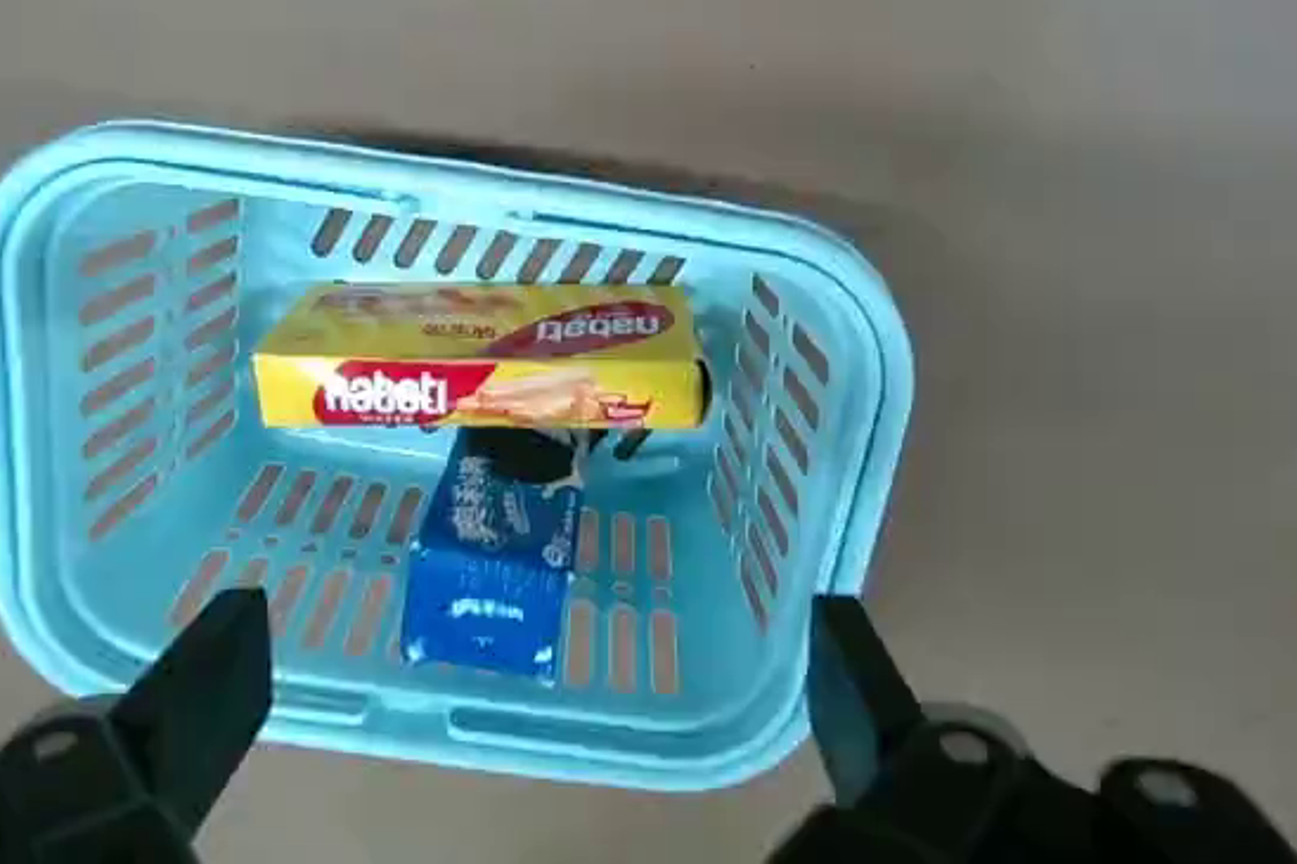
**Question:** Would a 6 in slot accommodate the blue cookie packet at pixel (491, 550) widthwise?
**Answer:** Yep.

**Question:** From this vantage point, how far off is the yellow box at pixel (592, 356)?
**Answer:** About 16.0 in.

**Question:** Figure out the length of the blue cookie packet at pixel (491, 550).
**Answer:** About 3.5 in.

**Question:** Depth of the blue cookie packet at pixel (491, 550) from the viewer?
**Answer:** About 13.5 in.

